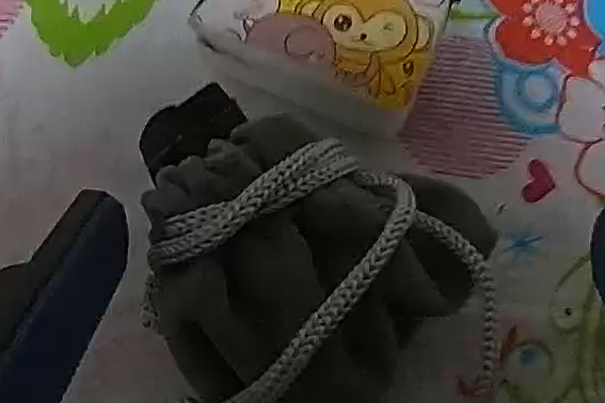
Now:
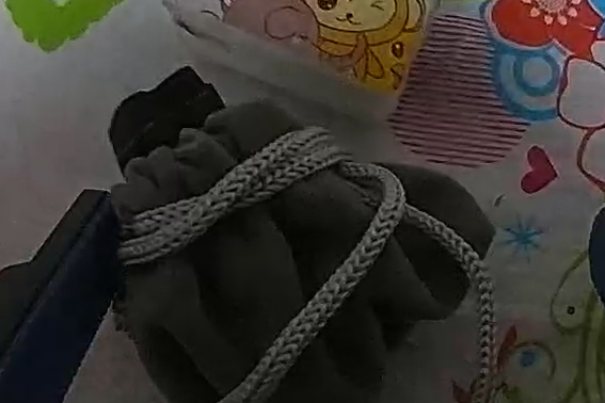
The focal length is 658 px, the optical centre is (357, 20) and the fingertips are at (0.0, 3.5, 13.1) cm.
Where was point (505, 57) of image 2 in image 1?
[507, 75]
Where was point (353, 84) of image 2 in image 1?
[366, 101]
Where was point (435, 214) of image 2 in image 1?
[443, 219]
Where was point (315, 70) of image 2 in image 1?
[331, 88]
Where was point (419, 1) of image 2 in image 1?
[428, 23]
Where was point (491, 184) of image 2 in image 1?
[493, 194]
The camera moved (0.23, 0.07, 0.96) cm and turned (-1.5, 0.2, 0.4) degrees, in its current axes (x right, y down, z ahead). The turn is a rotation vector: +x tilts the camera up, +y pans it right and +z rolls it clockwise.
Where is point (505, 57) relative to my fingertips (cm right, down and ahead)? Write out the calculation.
Same point in image 1: (507, 75)
Lens distortion: small
Corrected for the turn = (507, 75) rotated by (1.5, -0.2, -0.4) degrees = (505, 57)
Disparity in x = 505 - 505 = 0 px, too small to triangulate
Depth by eye: about 15.0 cm
Right of the camera = (x - centre x) * depth / focal length = (505 - 357) * 15.0 / 658 = 3.4 cm
Down from the camera = (y - centre y) * depth / focal length = (57 - 20) * 15.0 / 658 = 0.8 cm
From the fingertips = (right, down, depth) - fingertips = (3.4, 0.8, 15.0) - (0.0, 3.5, 13.1) = (3.4, -2.7, 1.9) cm
Between the fingers? no
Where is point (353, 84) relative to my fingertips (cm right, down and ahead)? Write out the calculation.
Same point in image 1: (366, 101)
Lens distortion: small
Corrected for the turn = (366, 101) rotated by (1.5, -0.2, -0.4) degrees = (364, 84)
Disparity in x = 364 - 353 = 11 px
Pixels from centre = 364 - 357 = 7 px
Depth = (focal length * move right - pixels from centre * move ahead) / disparity = (658 * 0.23 - 7 * 0.96) / 11 = (151.34 - 6.72) / 11 = 144.62 / 11 = 13.1 cm
Right of the camera = (x - centre x) * depth / focal length = (353 - 357) * 13.1 / 658 = -0.1 cm
Down from the camera = (y - centre y) * depth / focal length = (84 - 20) * 13.1 / 658 = 1.3 cm
From the fingertips = (right, down, depth) - fingertips = (-0.1, 1.3, 13.1) - (0.0, 3.5, 13.1) = (-0.1, -2.2, 0.0) cm
Between the fingers? no
